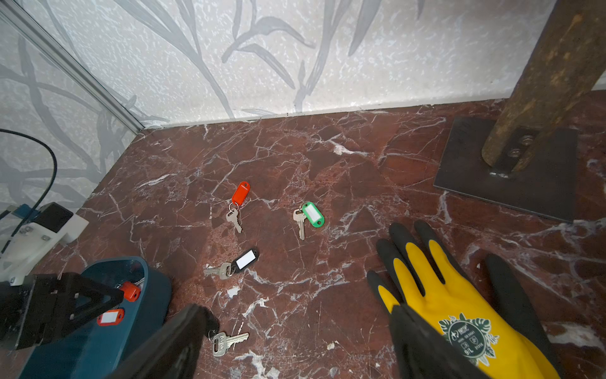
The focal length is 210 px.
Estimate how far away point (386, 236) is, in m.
0.302
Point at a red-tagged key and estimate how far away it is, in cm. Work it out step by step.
Pixel: (243, 190)
Edge pixels: (235, 203), (246, 182)
Apparent size = sqrt((246 - 235)**2 + (203 - 182)**2) = 24 px
Actual size ~ 4.5 cm
Depth = focal length * actual size / apparent size = 210 * 4.5 / 24 = 39.4 cm
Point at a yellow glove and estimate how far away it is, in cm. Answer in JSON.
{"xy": [440, 295], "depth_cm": 22.6}
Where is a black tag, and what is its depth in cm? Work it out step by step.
Pixel: (249, 255)
Edge pixels: (233, 268), (257, 250)
Apparent size = sqrt((257 - 233)**2 + (268 - 250)**2) = 30 px
Actual size ~ 4.6 cm
Depth = focal length * actual size / apparent size = 210 * 4.6 / 30 = 32.2 cm
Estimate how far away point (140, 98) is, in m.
0.643
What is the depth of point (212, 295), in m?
0.332
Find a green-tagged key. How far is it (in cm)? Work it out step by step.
Pixel: (314, 216)
Edge pixels: (304, 203), (321, 225)
Apparent size = sqrt((321 - 304)**2 + (225 - 203)**2) = 28 px
Actual size ~ 4.7 cm
Depth = focal length * actual size / apparent size = 210 * 4.7 / 28 = 35.2 cm
